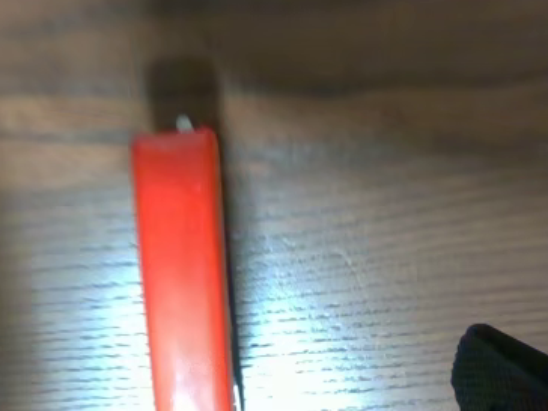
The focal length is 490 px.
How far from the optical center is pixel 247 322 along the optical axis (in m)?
0.160

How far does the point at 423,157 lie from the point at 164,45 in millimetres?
83

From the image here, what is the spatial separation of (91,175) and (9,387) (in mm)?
83

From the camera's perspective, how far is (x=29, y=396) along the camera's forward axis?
0.165 m

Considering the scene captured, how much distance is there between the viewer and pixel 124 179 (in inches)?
5.88

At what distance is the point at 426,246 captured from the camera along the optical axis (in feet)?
0.507

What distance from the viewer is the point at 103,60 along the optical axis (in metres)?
0.142

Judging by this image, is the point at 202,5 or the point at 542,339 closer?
the point at 202,5

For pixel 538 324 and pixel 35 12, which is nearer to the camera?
pixel 35 12

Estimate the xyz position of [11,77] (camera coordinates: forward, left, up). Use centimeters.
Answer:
(14.2, 8.2, 4.0)

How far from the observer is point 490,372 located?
89 millimetres

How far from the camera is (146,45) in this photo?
0.463 feet

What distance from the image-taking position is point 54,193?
0.492 ft

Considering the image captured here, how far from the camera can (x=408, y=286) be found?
6.18 inches

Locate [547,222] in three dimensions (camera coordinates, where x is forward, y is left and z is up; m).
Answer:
(0.153, -0.080, -0.005)

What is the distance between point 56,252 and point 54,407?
2.24 inches

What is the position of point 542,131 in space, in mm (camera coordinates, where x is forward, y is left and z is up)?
(148, -76, 21)

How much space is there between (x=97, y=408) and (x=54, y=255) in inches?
2.21

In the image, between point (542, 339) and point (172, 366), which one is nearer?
point (172, 366)

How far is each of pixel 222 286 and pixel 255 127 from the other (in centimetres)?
4.9

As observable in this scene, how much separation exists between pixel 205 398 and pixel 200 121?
0.256ft
